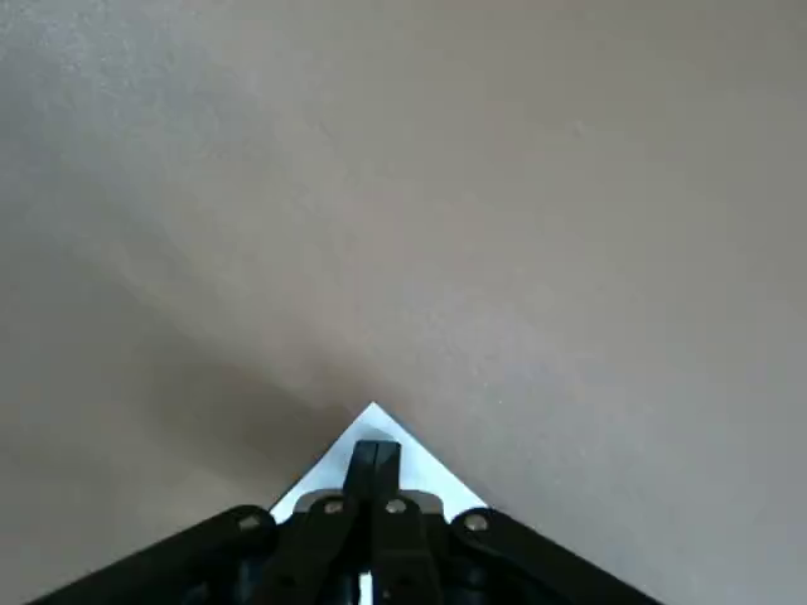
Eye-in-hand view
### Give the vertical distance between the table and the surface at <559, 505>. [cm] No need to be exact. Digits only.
0

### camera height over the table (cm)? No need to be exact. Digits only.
15

